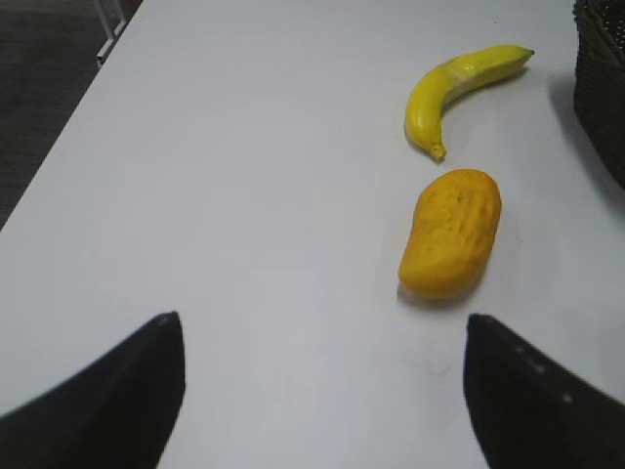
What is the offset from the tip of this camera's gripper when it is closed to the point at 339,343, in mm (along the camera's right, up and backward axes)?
(15, -56, -226)

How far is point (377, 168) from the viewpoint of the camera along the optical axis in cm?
45.5

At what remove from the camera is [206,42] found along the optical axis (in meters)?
0.608

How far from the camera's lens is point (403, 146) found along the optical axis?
472 mm

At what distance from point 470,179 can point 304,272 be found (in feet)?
0.486

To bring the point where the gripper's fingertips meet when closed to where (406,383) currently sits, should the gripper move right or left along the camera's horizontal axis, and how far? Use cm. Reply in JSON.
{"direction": "right", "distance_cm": 6.0}

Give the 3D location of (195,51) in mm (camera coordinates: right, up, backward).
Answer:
(-148, 210, -596)

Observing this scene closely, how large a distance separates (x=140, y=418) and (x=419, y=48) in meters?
0.562

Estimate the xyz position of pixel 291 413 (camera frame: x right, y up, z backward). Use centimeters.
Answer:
(-1.6, -12.7, -31.6)

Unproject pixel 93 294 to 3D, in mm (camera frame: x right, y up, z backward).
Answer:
(-175, -58, -381)

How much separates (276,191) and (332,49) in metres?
0.237

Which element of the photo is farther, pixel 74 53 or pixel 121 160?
pixel 74 53

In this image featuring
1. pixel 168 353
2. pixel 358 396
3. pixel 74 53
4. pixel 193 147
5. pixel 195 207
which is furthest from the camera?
pixel 74 53

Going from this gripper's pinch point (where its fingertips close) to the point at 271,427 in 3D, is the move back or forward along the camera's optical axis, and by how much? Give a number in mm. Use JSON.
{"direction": "forward", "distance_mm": 191}

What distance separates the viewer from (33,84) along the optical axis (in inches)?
67.54

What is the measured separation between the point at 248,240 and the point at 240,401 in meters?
0.134

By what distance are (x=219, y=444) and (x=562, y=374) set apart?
0.880 feet

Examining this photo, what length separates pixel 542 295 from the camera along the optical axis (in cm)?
36.3

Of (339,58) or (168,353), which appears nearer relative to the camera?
(168,353)

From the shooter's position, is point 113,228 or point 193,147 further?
point 193,147

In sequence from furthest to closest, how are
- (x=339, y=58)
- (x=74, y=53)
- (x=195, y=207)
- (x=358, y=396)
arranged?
(x=74, y=53) → (x=339, y=58) → (x=195, y=207) → (x=358, y=396)

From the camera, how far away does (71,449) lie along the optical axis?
7.0 centimetres

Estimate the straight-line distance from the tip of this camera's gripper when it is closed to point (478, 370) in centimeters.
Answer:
3.6

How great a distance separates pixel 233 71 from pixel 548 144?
35.0cm

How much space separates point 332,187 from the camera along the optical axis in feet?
1.452

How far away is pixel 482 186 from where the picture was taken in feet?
1.188

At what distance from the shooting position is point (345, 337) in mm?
348
